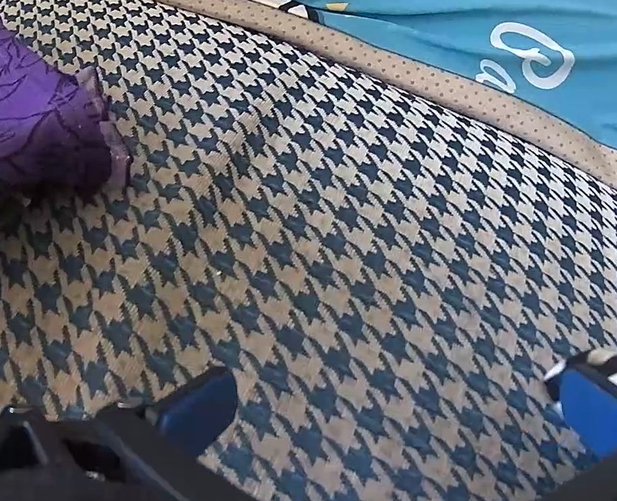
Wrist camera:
Work out how far pixel x=252, y=1 is from the camera's viewpoint. I need it in centimetres. Answer: Around 40.2 cm.
distance from camera to pixel x=333, y=442? I need it in centimetres. Answer: Around 21.3 cm.
Compare the depth of pixel x=498, y=33 and pixel x=114, y=288. Which is farther? Answer: Pixel x=498, y=33.
Now find how far pixel x=498, y=33 is from pixel x=29, y=378. I need it in centimetres. Answer: Around 41.8 cm.
